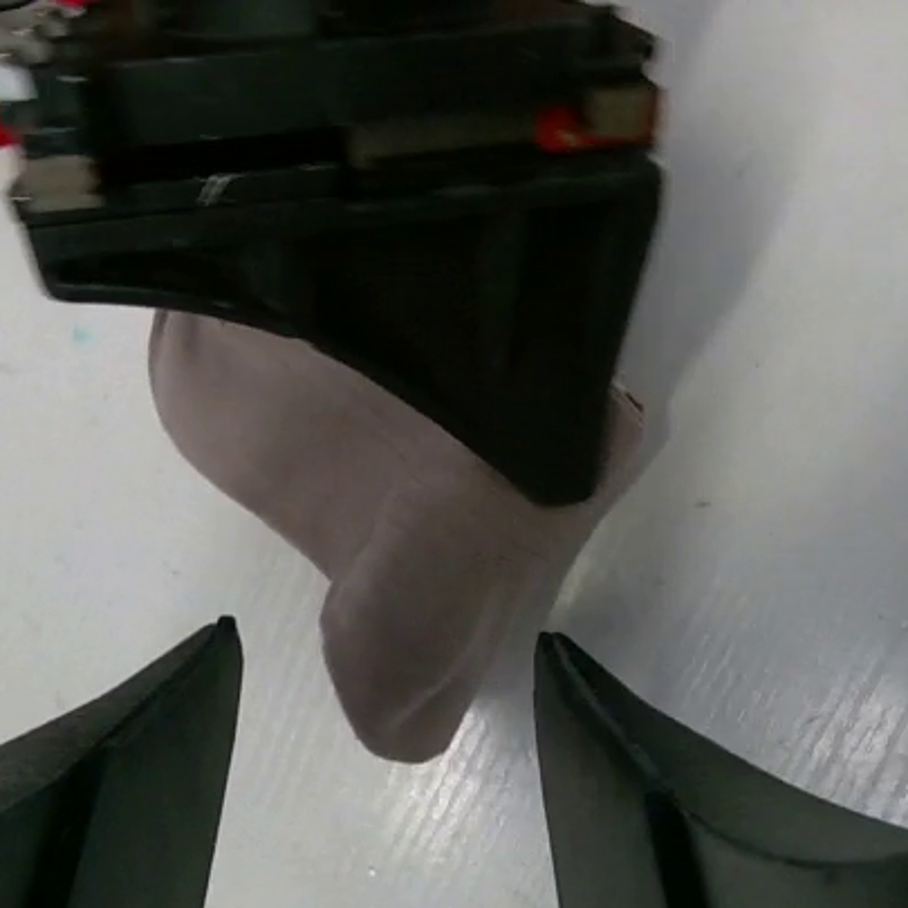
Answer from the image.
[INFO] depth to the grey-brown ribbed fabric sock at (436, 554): 8 inches
